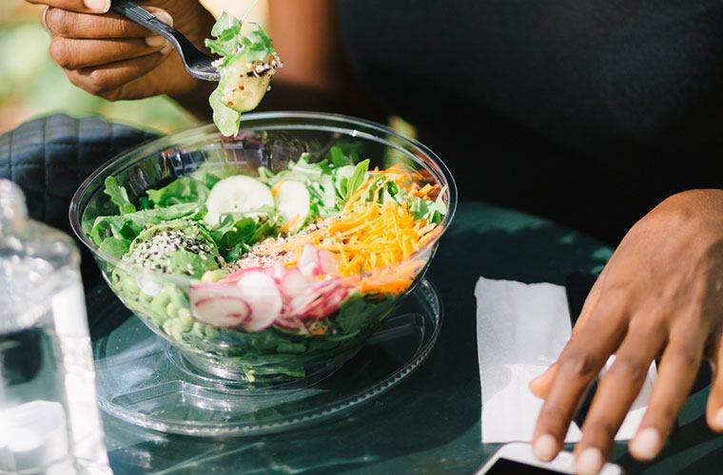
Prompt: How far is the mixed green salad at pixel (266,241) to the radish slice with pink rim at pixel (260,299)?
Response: 102 millimeters

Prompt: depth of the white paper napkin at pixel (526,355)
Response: 718 millimeters

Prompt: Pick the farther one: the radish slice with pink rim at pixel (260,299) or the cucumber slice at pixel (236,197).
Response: the cucumber slice

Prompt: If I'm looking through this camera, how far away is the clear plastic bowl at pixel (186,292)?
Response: 635 millimeters

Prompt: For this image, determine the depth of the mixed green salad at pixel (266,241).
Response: 726 millimeters

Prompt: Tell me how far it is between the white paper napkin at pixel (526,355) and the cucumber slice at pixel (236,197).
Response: 198 millimeters

